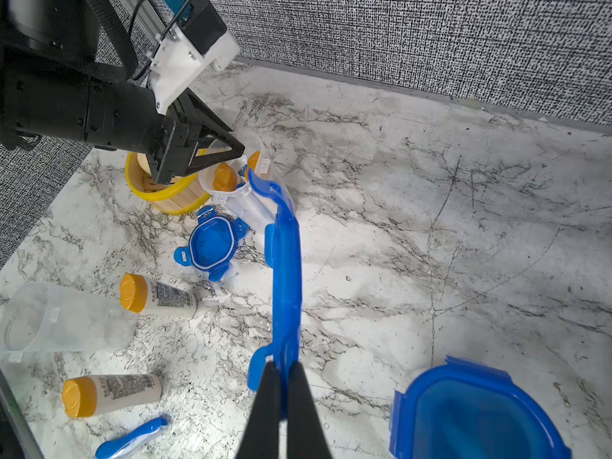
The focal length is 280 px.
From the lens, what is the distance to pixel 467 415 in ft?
0.62

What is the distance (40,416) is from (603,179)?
813 millimetres

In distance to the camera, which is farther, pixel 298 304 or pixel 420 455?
pixel 420 455

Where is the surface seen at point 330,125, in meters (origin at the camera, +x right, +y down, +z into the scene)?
(0.039, -0.162, 0.463)

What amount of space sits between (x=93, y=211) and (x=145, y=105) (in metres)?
0.43

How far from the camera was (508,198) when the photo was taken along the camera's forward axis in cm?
35.7

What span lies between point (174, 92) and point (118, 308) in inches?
12.60

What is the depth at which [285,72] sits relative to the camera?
21.27 inches

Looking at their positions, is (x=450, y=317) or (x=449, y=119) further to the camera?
(x=449, y=119)

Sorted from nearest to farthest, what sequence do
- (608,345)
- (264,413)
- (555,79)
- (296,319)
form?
(264,413) → (296,319) → (608,345) → (555,79)

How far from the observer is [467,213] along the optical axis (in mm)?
362

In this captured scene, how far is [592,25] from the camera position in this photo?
0.28 m

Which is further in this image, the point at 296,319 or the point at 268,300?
the point at 268,300

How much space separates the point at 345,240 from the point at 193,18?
0.930 ft

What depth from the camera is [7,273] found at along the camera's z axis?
543 millimetres

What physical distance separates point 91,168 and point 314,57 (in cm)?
53.6

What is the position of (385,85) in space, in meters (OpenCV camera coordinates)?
(0.128, -0.220, 0.462)

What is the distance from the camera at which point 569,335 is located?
11.80 inches

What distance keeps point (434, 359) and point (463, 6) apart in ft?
1.22

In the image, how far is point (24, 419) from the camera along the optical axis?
41.5 centimetres

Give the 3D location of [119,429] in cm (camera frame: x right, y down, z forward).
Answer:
(-25.8, 25.7, 37.1)

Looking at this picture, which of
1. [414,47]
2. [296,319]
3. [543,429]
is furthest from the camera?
[414,47]

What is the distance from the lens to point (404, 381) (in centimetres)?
31.6
